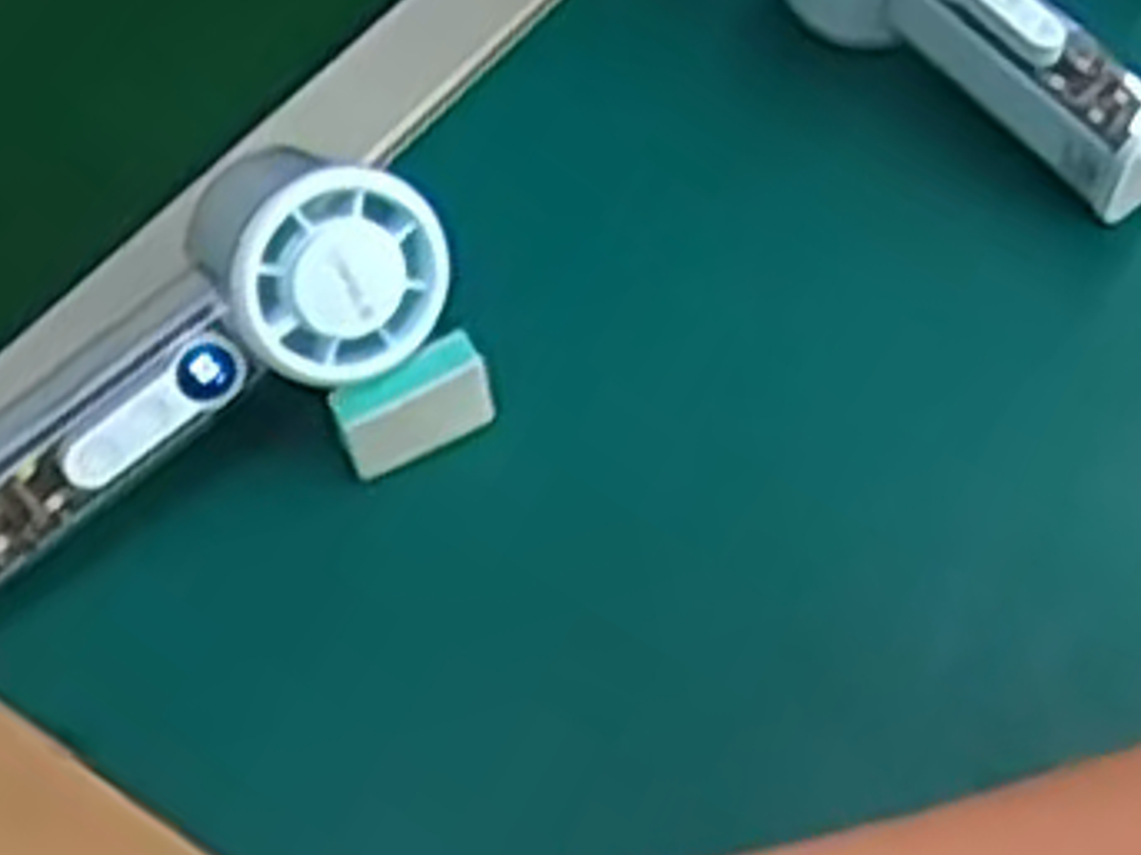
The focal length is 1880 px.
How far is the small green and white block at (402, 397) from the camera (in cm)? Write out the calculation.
Edges: (338, 442), (488, 367)
True span ≈ 4.5 cm
Apparent span = √((488 − 338)² + (442 − 367)²) = 168 px
Distance from the camera = focal length × true span ÷ apparent span = 1880 × 4.5 ÷ 168 = 50.4 cm
